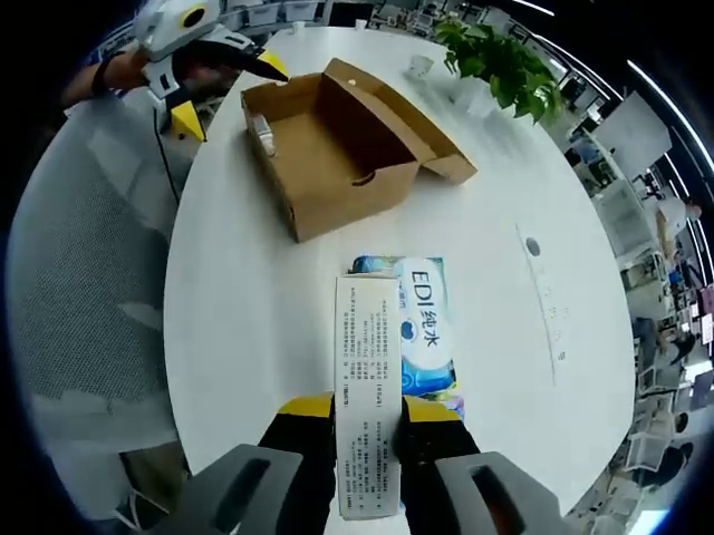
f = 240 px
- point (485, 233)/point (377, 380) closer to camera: Point (377, 380).
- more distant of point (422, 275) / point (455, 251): Point (455, 251).
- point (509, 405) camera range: 265 millimetres.
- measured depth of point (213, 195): 272 millimetres.
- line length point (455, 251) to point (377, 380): 275 millimetres.
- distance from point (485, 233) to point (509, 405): 270 millimetres.
